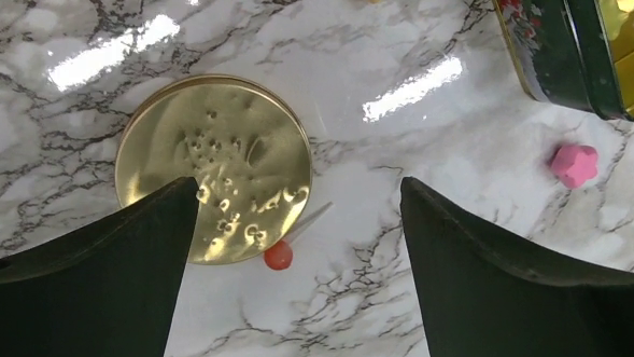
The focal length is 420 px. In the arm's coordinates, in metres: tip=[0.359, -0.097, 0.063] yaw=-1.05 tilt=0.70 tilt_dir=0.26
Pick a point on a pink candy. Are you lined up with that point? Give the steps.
Pink candy: pixel (574, 164)
Spot straight below the gripper: (281, 161)
Error right in the image ≈ 0.152 m
Error up in the image ≈ -0.011 m
Image right, in the arm's axes = (cos(yaw), sin(yaw)) = (cos(-1.05), sin(-1.05)) = (0.498, -0.867)
Image up, in the arm's axes = (-sin(yaw), cos(yaw)) = (0.867, 0.498)
Move = error right × image right + error up × image up = 0.152 × (0.498, -0.867) + (-0.011) × (0.867, 0.498) = (0.066, -0.137) m
Goal = tip + move = (0.359, -0.097) + (0.066, -0.137) = (0.425, -0.234) m
Distance to move = √(0.066² + (-0.137)²) = 0.152 m
Lined up (within 0.02 m)? 0.152 ≥ 0.02, so no
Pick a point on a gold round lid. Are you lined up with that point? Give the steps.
Gold round lid: pixel (220, 129)
Spot straight below the gripper: (281, 161)
Error right in the image ≈ -0.025 m
Error up in the image ≈ 0.015 m
Image right, in the arm's axes = (cos(yaw), sin(yaw)) = (cos(-1.05), sin(-1.05)) = (0.498, -0.867)
Image up, in the arm's axes = (-sin(yaw), cos(yaw)) = (0.867, 0.498)
Move = error right × image right + error up × image up = -0.025 × (0.498, -0.867) + 0.015 × (0.867, 0.498) = (0.001, 0.029) m
Goal = tip + move = (0.359, -0.097) + (0.001, 0.029) = (0.360, -0.068) m
Distance to move = √(0.001² + 0.029²) = 0.029 m
Lined up (within 0.02 m)? 0.029 ≥ 0.02, so no
